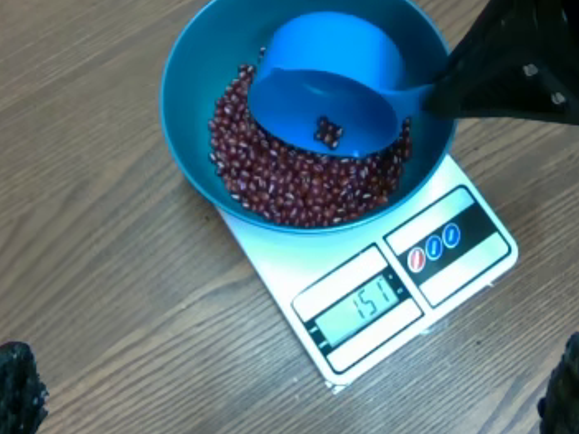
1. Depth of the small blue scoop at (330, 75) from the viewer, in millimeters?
around 263 mm
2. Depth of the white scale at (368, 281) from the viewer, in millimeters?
around 344 mm
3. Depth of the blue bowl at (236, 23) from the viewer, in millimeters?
around 341 mm
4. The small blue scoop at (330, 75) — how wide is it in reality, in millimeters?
around 80 mm
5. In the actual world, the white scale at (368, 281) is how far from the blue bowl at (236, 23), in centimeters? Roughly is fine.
around 18 cm
